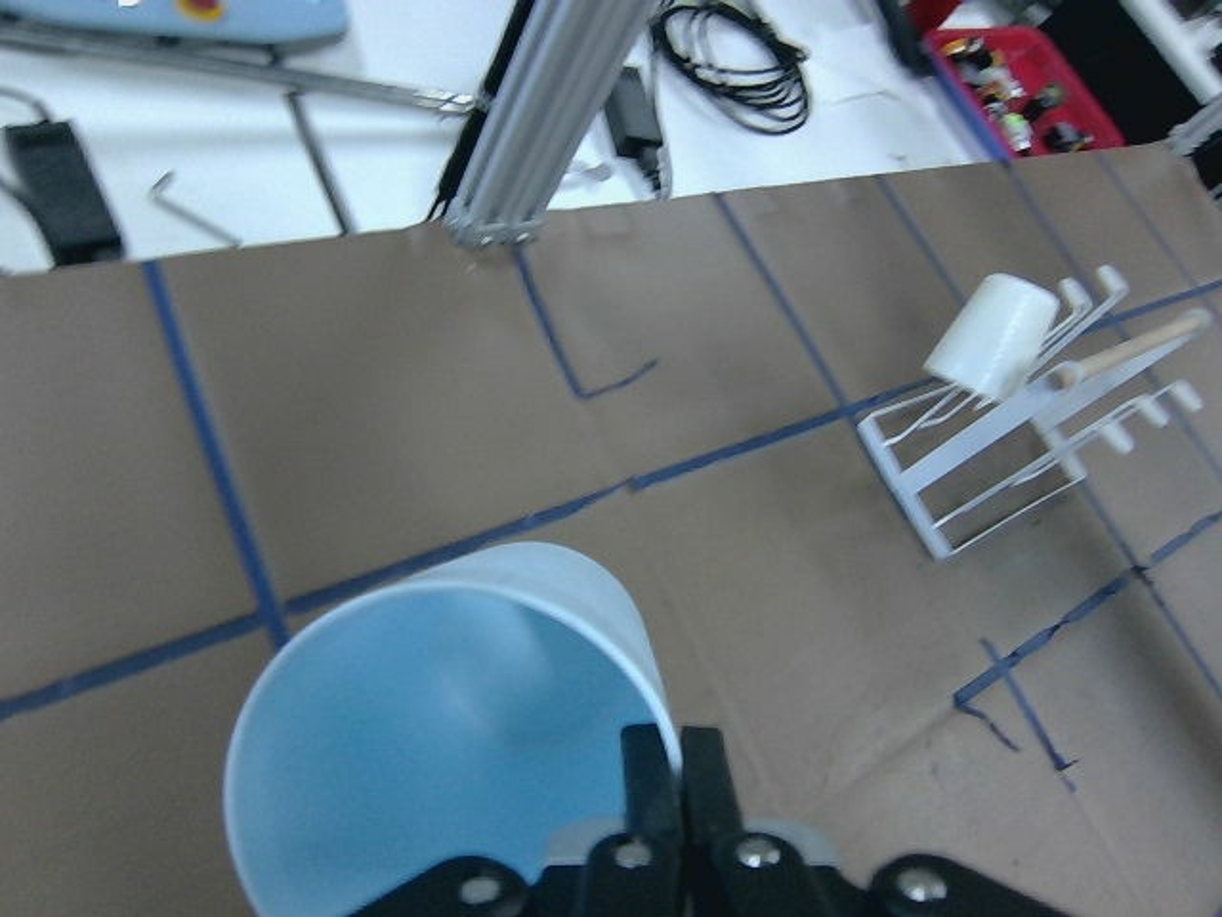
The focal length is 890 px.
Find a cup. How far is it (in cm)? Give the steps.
Pixel: (986, 352)
Edges: (966, 389), (1021, 279)
Size in the image = sqrt((1021 - 966)**2 + (389 - 279)**2) = 123 px
Actual size ~ 8.5 cm
Depth = focal length * actual size / size in the image = 890 * 8.5 / 123 = 61.5 cm
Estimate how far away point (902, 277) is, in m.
0.790
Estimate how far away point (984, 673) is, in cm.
64.4
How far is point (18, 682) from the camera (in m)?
0.406
